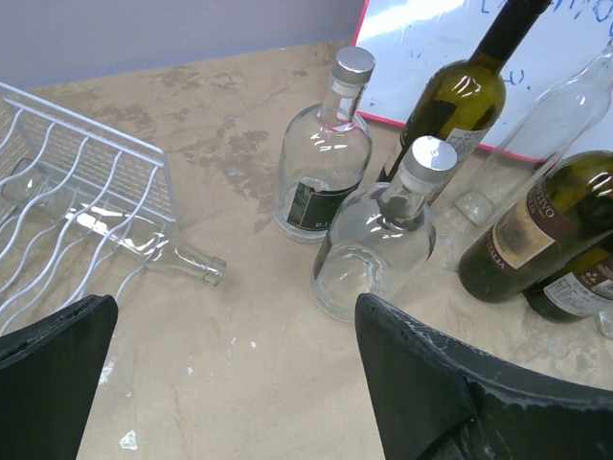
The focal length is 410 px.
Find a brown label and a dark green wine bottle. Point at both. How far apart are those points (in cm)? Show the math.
Brown label: pixel (531, 225), depth ≈ 38.2 cm
Dark green wine bottle: pixel (461, 103), depth ≈ 37.4 cm
Difference in the image plane ≈ 13.2 cm
Depth difference = 38.2 − 37.4 = 0.8 cm
Distance = √(difference in the image plane² + depth difference²) = √(13.2² + 0.8²) = 13.2 cm
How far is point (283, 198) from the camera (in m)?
0.464
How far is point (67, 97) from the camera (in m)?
0.613
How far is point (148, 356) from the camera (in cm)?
42.9
